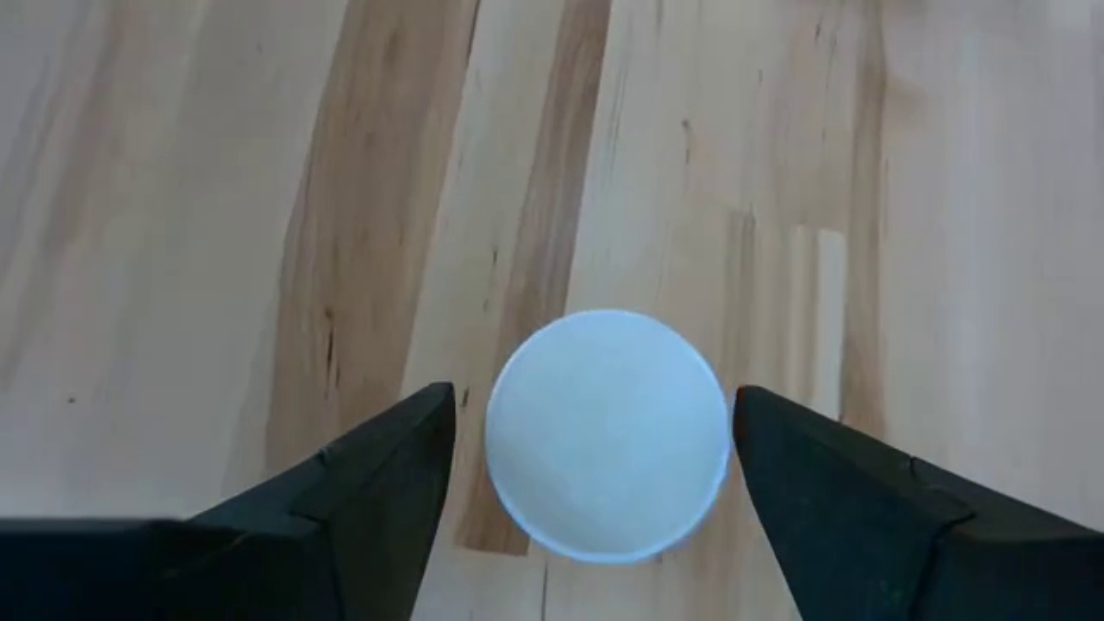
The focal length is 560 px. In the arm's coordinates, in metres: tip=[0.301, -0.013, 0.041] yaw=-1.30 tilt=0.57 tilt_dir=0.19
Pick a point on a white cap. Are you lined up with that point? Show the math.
White cap: at (602, 437)
Where the gripper would land: (607, 412)
Gap right in the picture ≈ -0.002 m
Gap up in the picture ≈ -0.005 m
Picture right, in the arm's axes = (cos(yaw), sin(yaw)) = (cos(-1.30), sin(-1.30)) = (0.267, -0.964)
Picture up, in the arm's axes = (-sin(yaw), cos(yaw)) = (0.964, 0.267)
Move = gap right × picture right + gap up × picture up = -0.002 × (0.267, -0.964) + (-0.005) × (0.964, 0.267) = (-0.005, 0.001) m
New position = tip + move = (0.301, -0.013) + (-0.005, 0.001) = (0.296, -0.012) m
Distance to move = √((-0.005)² + 0.001²) = 0.005 m
Lined up (within 0.02 m)? 0.005 < 0.02, so yes
